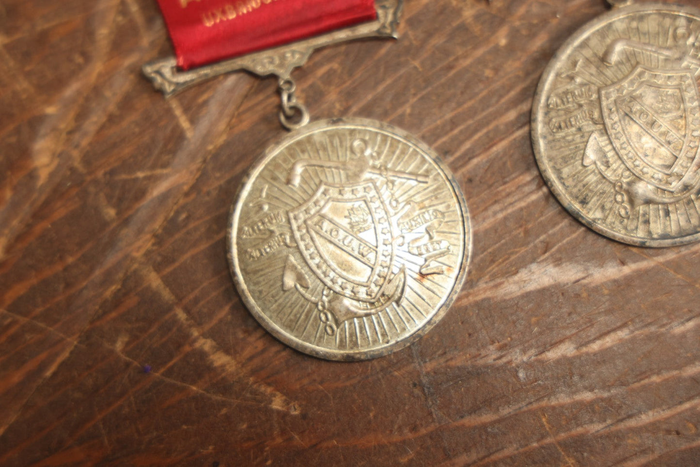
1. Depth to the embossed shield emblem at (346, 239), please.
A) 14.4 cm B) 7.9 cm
B)
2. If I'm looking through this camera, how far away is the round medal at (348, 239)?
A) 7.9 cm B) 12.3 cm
A)
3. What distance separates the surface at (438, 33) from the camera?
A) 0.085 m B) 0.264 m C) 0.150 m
A)
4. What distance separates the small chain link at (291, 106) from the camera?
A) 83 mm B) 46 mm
A)
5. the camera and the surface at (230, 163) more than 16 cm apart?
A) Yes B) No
B)
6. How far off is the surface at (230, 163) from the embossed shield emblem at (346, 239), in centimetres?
1.9 cm
